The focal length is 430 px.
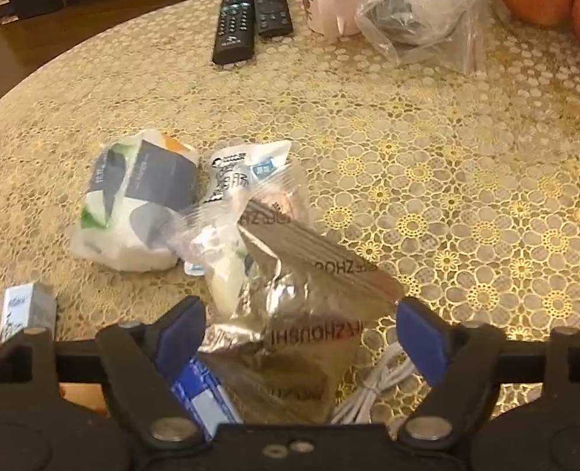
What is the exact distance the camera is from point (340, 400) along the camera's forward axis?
0.22 m

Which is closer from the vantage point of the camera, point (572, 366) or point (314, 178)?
point (572, 366)

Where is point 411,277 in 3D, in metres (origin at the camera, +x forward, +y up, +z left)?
(0.254, -0.026, -0.073)

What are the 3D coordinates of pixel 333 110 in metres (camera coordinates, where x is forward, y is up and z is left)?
(0.346, 0.103, -0.036)

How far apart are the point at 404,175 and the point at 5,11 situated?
305.4 cm

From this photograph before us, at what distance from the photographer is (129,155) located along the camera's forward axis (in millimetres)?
283

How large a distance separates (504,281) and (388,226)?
8.3 cm

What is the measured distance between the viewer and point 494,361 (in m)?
0.08

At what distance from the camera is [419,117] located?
326 millimetres

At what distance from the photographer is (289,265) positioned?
179 millimetres

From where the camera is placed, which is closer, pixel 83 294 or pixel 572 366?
pixel 572 366

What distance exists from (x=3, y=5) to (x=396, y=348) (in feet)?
10.28

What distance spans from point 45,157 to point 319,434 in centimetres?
44.0

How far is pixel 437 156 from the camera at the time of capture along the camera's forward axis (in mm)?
301

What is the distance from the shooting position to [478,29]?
34.0 centimetres

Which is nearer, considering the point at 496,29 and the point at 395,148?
the point at 395,148

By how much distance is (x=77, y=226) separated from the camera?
27.1cm

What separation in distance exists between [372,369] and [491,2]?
1.390ft

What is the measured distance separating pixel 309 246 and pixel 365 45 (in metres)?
0.29

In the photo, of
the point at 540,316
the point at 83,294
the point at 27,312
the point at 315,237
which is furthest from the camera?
the point at 83,294

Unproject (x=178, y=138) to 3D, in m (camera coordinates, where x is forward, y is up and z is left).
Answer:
(0.365, 0.084, 0.099)

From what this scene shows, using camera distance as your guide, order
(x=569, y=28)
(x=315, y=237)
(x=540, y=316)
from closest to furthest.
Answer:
(x=315, y=237)
(x=540, y=316)
(x=569, y=28)

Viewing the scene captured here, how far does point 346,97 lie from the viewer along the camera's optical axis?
35.3 cm
